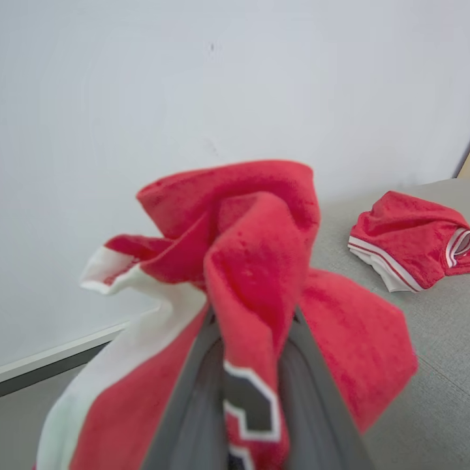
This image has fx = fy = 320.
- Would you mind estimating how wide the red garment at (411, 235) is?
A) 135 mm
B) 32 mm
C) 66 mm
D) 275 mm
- A
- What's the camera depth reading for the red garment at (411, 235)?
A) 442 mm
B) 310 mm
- A
